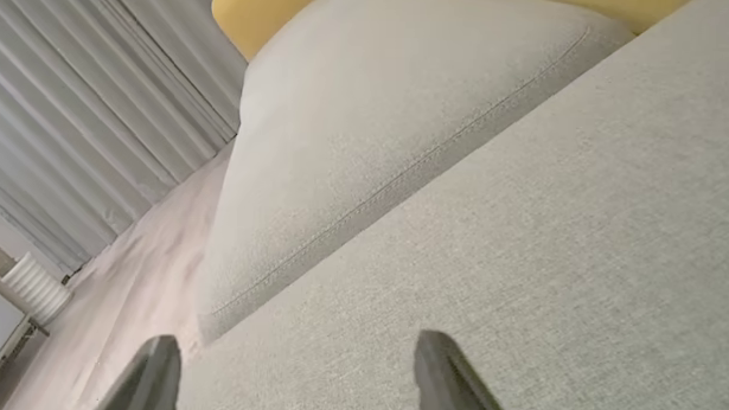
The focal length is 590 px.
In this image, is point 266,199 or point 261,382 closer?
point 261,382

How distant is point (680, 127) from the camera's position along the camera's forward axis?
0.304m

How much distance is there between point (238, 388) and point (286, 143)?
1.812 feet

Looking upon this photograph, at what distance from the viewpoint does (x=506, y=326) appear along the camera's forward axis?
0.254 m

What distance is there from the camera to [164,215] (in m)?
3.373

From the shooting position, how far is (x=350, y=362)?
298 millimetres

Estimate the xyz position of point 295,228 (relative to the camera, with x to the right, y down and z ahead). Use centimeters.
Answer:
(-7.6, 2.6, 64.5)

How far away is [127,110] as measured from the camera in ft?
12.197

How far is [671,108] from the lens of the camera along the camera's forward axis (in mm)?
323

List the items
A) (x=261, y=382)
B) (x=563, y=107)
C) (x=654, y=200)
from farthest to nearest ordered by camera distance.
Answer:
(x=563, y=107), (x=261, y=382), (x=654, y=200)

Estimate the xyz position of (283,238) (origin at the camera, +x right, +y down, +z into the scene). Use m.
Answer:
(-0.089, 0.037, 0.647)

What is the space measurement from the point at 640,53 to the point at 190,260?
2.027 metres

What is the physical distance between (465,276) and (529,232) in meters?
0.037

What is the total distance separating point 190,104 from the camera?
3.752m

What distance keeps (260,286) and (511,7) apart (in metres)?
0.439

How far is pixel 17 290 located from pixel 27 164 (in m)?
1.094

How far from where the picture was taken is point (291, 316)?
39.4cm

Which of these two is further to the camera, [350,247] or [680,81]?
[350,247]

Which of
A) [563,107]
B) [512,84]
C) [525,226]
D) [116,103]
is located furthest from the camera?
[116,103]

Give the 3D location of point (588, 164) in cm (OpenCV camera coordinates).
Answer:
(11.4, -1.9, 32.5)

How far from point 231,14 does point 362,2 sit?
1.455 metres

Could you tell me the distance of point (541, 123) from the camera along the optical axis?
415 mm

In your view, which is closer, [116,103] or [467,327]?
[467,327]
